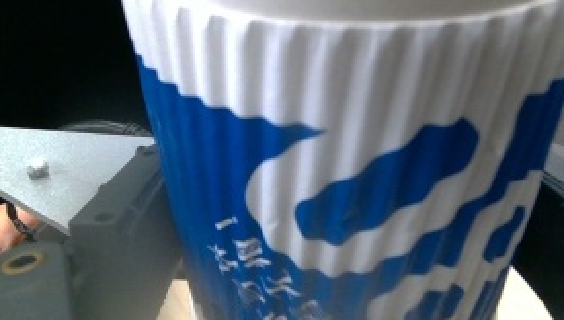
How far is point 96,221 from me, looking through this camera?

Roughly 6.7 cm

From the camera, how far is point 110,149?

Roughly 15.6 cm

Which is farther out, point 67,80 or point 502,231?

Point 67,80

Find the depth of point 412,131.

Roughly 4.5 cm

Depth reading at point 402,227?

Roughly 5.3 cm

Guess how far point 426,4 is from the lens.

Roughly 3.8 cm

